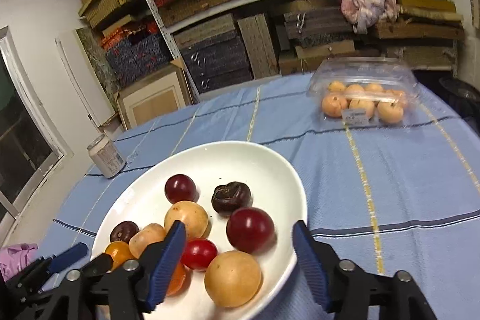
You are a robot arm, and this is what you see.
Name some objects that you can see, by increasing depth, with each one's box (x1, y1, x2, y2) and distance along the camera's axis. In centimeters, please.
yellow potato: [204, 250, 262, 308]; 13.2 cm
red tomato: [226, 207, 274, 253]; 15.8 cm
orange fruit: [166, 263, 186, 297]; 15.8 cm
red tomato: [180, 238, 218, 270]; 16.4 cm
orange fruit: [104, 241, 134, 270]; 18.3 cm
yellow potato: [129, 223, 166, 259]; 18.8 cm
yellow potato: [164, 201, 209, 240]; 19.5 cm
dark wrinkled fruit: [211, 182, 251, 214]; 20.7 cm
dark wrinkled fruit: [110, 221, 139, 243]; 22.0 cm
clear plastic container: [307, 57, 418, 124]; 23.5 cm
yellow potato: [321, 92, 348, 117]; 28.5 cm
framed wooden panel: [117, 64, 192, 130]; 121.5 cm

